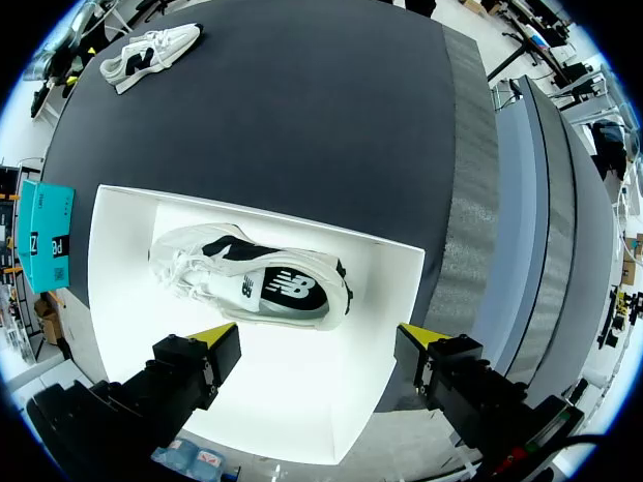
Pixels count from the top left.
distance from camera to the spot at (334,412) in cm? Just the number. 28.1
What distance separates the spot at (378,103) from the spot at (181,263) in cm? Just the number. 37.6
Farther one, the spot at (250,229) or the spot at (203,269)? spot at (250,229)
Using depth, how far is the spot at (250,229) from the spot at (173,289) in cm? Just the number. 13.9
